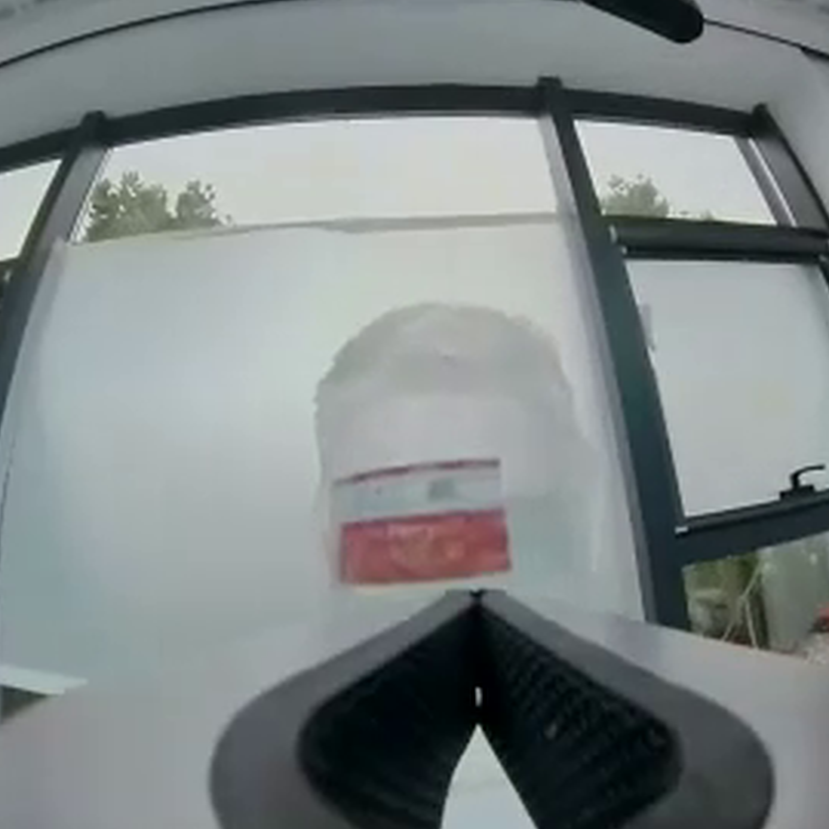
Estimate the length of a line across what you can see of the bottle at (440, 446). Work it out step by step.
Actual size ≈ 26.7 cm
Edge pixels: (317, 446), (584, 446)
Apparent size = 584 - 317 = 267 px
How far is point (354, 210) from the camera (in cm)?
130.2
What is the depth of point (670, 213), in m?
1.392
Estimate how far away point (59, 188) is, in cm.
117.5
